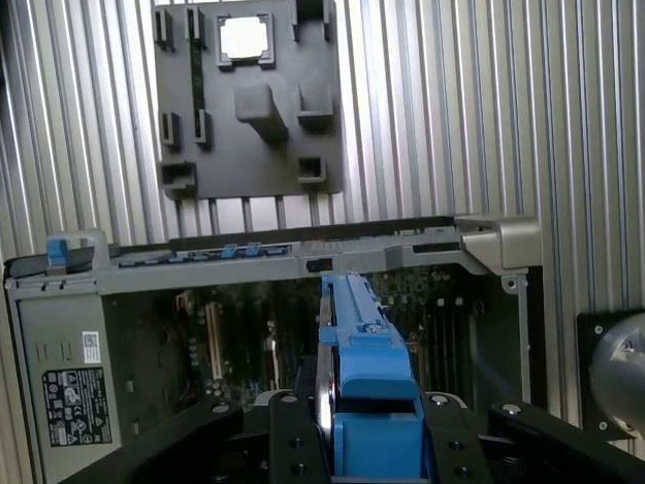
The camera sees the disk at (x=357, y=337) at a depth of 122 mm.
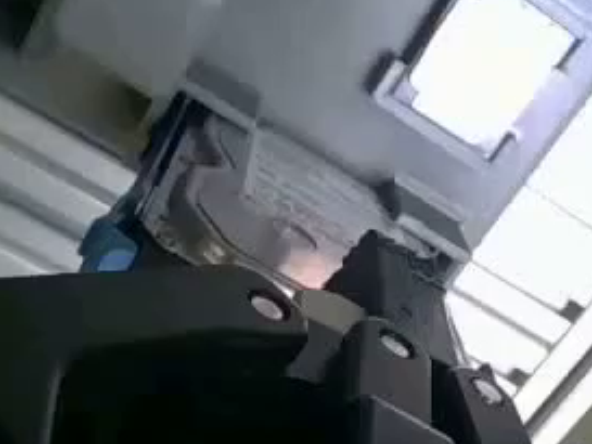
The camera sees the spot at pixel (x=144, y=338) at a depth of 96 mm.
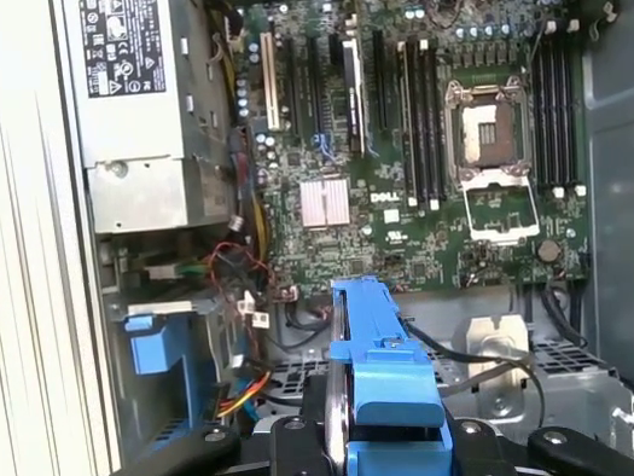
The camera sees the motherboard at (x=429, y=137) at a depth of 448 mm.
